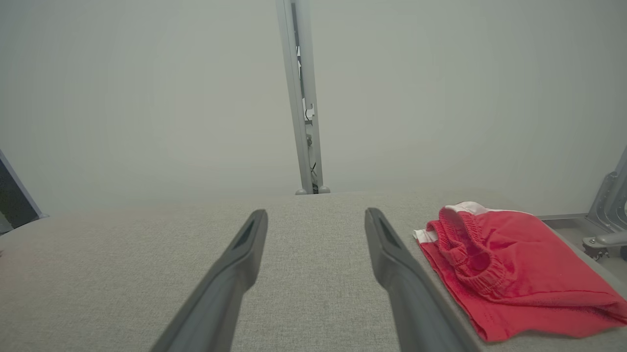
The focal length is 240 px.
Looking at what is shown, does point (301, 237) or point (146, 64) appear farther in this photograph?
point (146, 64)

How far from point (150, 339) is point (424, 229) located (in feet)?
1.101

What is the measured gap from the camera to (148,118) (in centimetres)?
70.6

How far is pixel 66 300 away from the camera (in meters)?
0.280

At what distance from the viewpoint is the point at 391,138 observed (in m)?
0.722

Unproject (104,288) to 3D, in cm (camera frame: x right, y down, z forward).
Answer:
(-25.7, 11.6, 29.2)

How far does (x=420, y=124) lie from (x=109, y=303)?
770 mm

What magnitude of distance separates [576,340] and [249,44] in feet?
2.538

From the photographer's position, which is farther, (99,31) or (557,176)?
(557,176)

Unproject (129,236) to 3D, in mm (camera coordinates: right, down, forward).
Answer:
(-305, 69, 399)

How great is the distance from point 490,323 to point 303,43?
2.223ft

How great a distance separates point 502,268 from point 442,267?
5.8 cm

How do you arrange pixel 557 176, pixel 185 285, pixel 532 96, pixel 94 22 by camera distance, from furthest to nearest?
1. pixel 557 176
2. pixel 532 96
3. pixel 94 22
4. pixel 185 285

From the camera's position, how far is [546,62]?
0.605m

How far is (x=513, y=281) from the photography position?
0.703 feet

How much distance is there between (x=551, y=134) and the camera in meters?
0.689

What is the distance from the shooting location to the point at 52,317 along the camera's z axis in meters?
0.259

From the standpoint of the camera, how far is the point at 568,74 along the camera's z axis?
0.612 m

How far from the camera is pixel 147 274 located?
308 mm

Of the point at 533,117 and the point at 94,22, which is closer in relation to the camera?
the point at 94,22

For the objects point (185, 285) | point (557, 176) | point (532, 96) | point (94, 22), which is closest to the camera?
point (185, 285)

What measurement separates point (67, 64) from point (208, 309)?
3.121ft

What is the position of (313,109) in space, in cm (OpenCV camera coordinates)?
(0.3, -24.8, 69.5)
